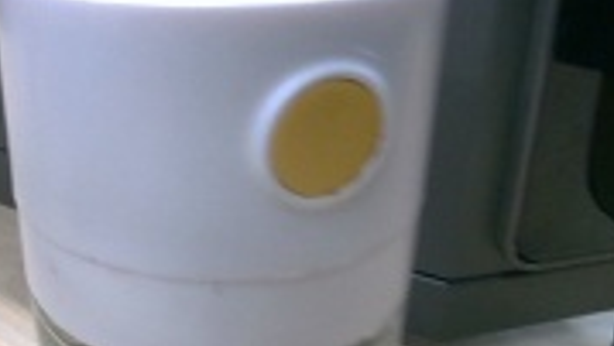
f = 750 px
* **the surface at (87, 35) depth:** 2.9 inches
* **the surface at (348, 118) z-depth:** 3.2 inches
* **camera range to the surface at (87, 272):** 3.4 inches
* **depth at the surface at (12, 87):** 3.3 inches
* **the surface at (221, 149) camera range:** 3.0 inches
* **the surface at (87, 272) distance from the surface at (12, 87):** 0.9 inches
